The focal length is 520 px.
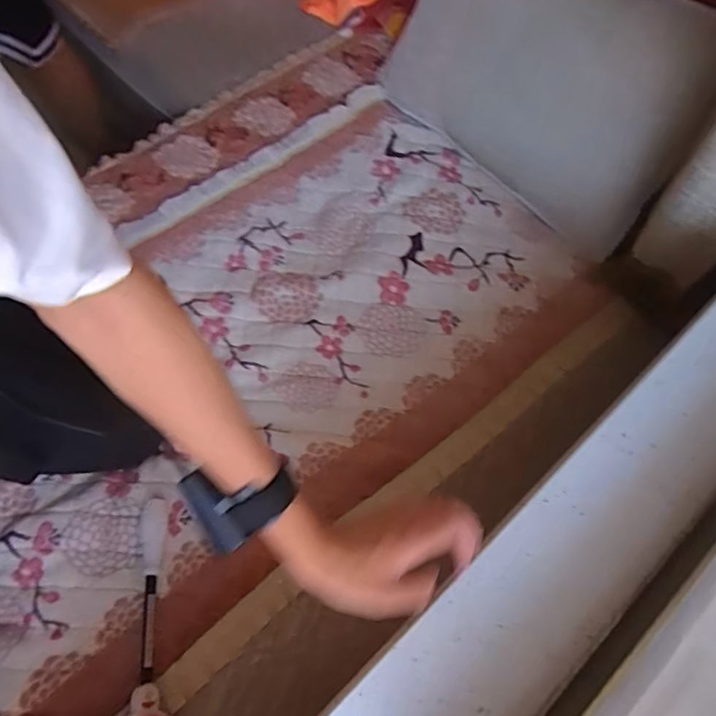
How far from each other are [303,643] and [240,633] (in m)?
0.088

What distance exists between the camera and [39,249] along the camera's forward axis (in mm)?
272

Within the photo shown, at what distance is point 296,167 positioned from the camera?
1.034 m

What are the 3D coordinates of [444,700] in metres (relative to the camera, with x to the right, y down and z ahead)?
(0.074, 0.292, 0.413)

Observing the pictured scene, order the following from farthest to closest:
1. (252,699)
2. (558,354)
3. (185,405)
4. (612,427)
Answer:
(558,354) → (252,699) → (612,427) → (185,405)

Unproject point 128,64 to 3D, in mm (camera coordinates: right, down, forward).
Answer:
(-467, -600, 1198)

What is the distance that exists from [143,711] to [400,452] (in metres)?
0.466

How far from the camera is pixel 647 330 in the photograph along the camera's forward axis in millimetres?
819

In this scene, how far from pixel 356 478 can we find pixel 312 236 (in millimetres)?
446

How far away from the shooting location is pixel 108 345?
0.335m

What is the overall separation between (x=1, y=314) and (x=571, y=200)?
867 mm

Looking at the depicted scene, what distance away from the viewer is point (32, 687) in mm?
656

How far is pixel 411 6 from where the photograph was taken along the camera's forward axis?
42.68 inches

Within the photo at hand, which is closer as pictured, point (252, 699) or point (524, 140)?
point (252, 699)

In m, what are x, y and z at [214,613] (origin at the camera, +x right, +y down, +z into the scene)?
(-0.190, 0.348, 0.695)

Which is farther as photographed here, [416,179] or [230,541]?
[416,179]

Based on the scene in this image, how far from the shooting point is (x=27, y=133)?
261 millimetres

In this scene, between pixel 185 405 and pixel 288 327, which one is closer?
pixel 185 405

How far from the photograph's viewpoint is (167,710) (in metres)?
0.648

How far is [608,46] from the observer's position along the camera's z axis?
0.811 m

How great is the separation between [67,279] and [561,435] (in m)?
0.695

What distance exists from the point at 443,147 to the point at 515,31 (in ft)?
0.744

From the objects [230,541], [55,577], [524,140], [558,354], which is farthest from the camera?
[524,140]
